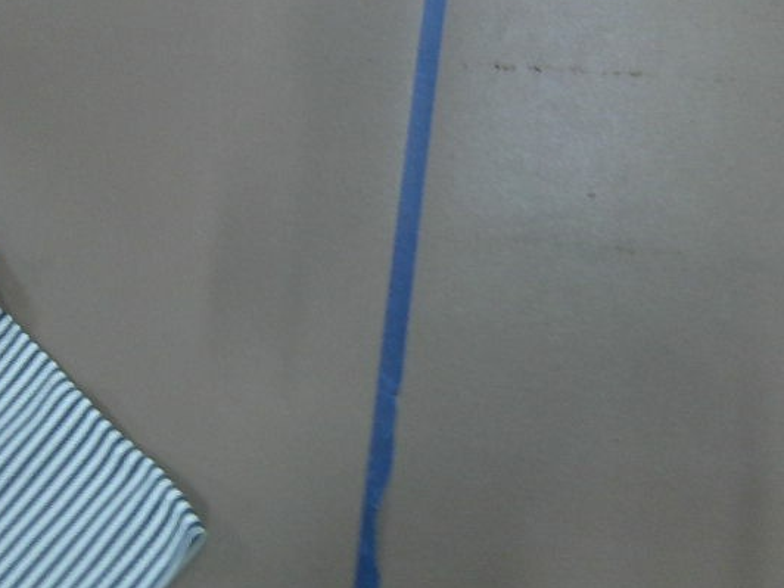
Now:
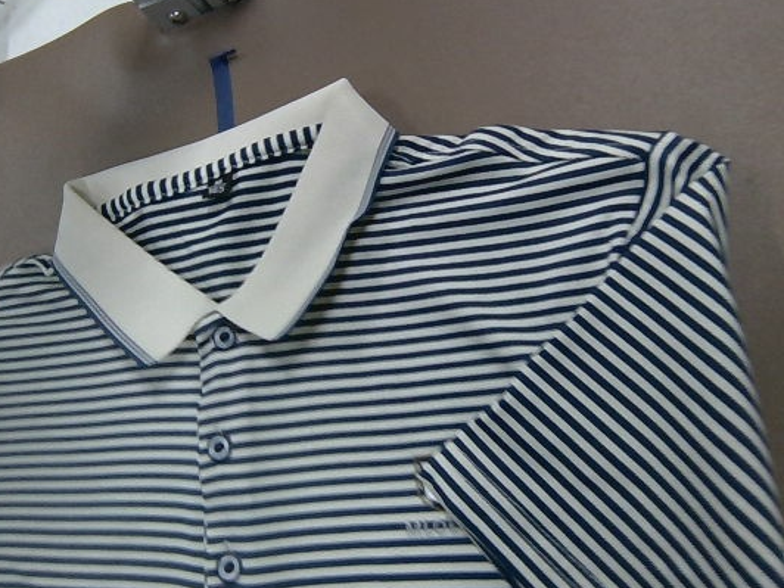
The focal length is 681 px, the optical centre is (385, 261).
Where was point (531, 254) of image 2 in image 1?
out of view
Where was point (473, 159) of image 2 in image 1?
out of view
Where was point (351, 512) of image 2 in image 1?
out of view
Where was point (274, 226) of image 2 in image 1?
out of view
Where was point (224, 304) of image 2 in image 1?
out of view
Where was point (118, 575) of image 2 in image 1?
out of view
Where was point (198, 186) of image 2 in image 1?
out of view
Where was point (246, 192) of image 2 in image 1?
out of view
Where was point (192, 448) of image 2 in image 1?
out of view
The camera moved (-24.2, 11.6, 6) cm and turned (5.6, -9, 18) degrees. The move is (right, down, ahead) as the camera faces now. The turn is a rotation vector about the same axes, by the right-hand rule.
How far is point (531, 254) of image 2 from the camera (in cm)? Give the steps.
Same point in image 1: out of view, so can't triangulate
Depth by eye ≈ 28.4 cm
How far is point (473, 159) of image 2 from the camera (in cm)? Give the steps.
Same point in image 1: out of view, so can't triangulate
Depth by eye ≈ 29.3 cm
